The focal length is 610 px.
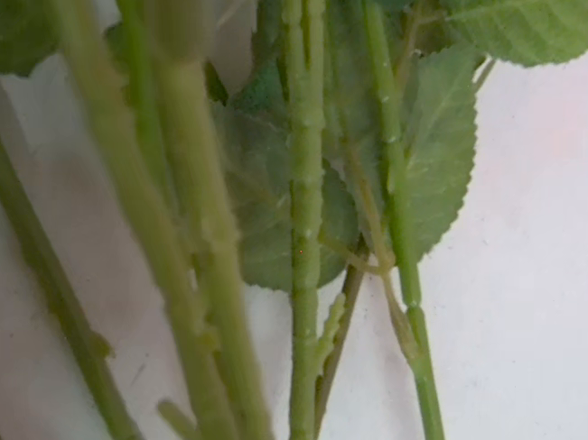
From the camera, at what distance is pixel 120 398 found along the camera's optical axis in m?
0.12

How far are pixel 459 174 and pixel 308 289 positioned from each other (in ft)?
0.18

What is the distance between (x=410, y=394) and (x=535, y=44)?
9.1 cm

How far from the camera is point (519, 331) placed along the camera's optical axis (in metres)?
0.20

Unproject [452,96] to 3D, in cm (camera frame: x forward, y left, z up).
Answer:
(14.7, -3.8, 2.8)

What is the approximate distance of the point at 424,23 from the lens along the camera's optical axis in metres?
0.14

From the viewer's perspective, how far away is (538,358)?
20.0 centimetres

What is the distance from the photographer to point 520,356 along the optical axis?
0.20 meters

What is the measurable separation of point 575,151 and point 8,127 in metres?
0.19

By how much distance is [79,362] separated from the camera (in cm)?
11.9

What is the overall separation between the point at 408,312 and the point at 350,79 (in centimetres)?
5.5

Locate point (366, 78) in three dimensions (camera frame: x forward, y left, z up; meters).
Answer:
(0.140, -0.016, 0.030)

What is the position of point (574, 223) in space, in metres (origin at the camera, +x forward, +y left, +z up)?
(0.216, -0.098, -0.001)

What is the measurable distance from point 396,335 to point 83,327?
0.08 m

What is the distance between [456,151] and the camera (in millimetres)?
149

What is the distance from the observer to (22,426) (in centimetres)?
11.3

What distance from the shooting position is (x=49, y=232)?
0.12m
